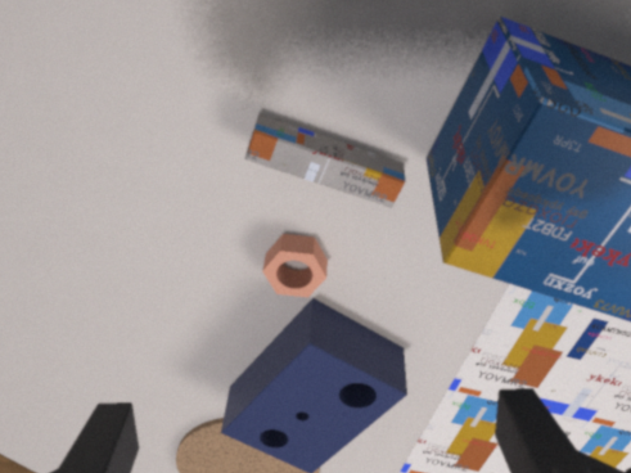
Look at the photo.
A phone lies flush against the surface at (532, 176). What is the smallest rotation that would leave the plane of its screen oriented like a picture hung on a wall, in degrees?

90°

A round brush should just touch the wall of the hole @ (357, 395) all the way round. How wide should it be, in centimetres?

1.8 cm

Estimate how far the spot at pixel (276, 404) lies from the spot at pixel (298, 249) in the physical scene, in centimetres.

8.4 cm

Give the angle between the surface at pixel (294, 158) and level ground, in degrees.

0°

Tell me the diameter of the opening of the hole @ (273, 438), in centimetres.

1.5 cm

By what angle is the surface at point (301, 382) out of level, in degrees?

0°

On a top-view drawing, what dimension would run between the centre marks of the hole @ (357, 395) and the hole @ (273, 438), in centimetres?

5.6 cm

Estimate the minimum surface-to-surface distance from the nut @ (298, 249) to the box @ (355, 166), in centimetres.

3.7 cm

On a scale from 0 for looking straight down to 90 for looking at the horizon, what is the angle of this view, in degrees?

36°

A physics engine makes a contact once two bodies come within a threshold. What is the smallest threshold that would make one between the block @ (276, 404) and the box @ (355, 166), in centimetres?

7.2 cm

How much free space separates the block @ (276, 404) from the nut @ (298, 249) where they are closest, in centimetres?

1.2 cm

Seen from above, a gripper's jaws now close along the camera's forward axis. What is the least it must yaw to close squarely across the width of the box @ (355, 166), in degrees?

20°

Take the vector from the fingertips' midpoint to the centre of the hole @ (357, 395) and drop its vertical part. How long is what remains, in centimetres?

12.7 cm

